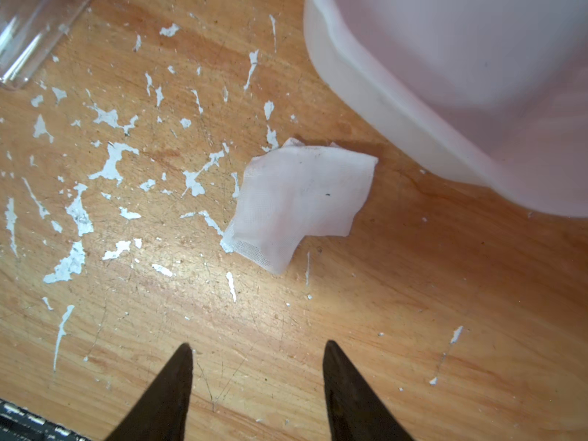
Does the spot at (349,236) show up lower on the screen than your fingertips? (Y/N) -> N.
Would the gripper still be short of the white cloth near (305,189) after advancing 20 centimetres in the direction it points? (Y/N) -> N
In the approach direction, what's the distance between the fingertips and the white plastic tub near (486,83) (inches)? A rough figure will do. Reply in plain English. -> In the gripper's forward direction, the gap from the tips to the white plastic tub near (486,83) measures 4 inches.
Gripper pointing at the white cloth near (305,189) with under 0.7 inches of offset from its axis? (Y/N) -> N
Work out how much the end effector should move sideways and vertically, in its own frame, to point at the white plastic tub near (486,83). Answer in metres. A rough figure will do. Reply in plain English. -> The in-plane displacement from the gripper axis to the white plastic tub near (486,83) amounts to 0.13 metres right and 0.09 metres up.
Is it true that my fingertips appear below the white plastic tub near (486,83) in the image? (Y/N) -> Y.
